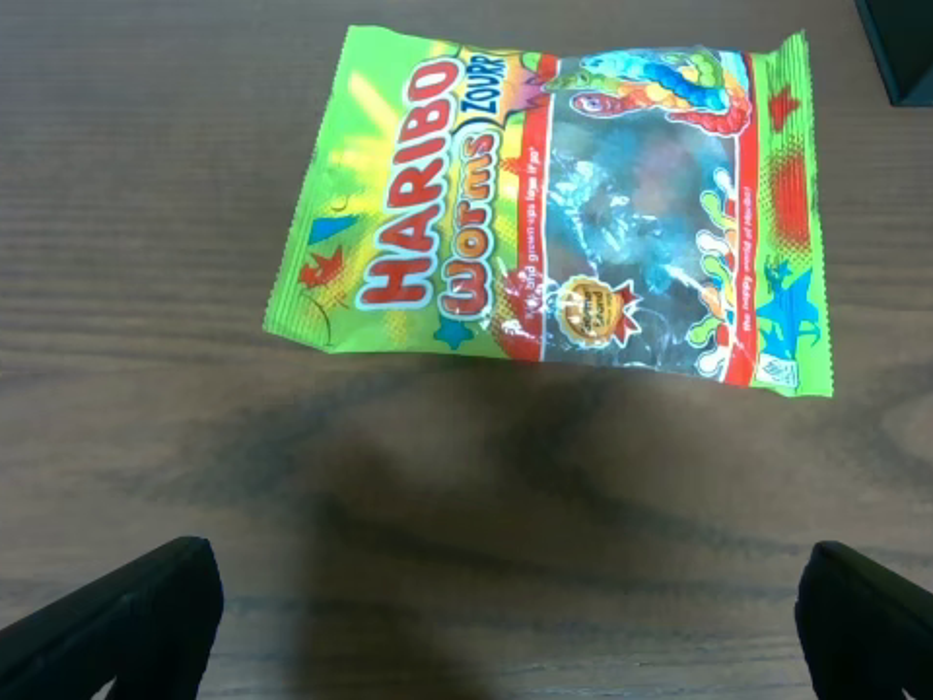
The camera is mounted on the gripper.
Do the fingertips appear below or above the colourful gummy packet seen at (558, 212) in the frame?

below

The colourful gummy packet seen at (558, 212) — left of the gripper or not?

nope

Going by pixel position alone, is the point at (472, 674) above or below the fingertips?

below

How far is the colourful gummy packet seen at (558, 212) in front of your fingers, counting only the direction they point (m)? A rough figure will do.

0.14 meters

